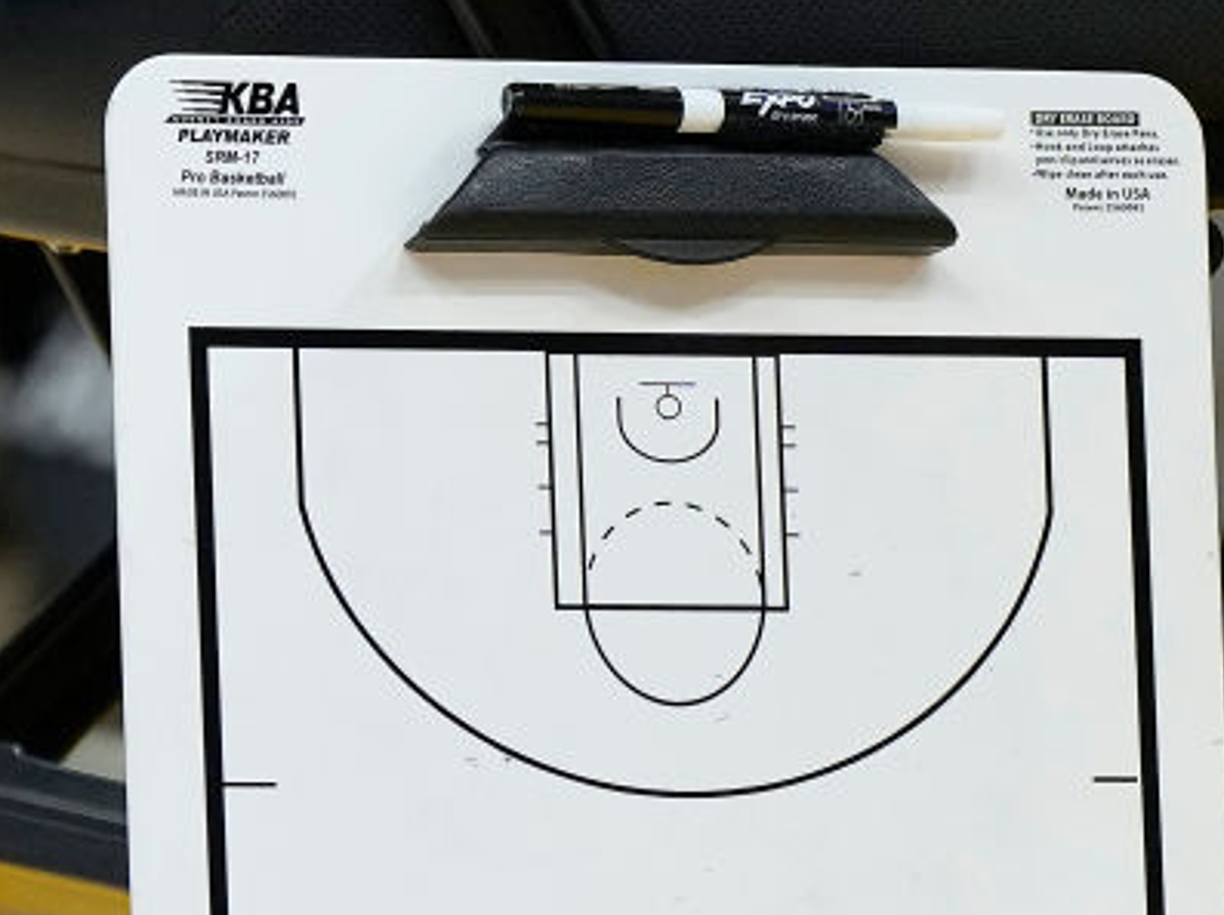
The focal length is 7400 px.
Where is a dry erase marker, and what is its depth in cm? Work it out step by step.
Pixel: (747, 112)
Opposite edges: (507, 100), (1000, 124)
Size in pixels = √((1000 − 507)² + (124 − 100)²) = 494 px
True size ≈ 10.3 cm
Depth = focal length × true size / size in pixels = 7400 × 10.3 / 494 = 154.3 cm
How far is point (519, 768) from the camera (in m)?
1.579
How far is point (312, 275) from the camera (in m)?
1.570
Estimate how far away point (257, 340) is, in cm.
156.9
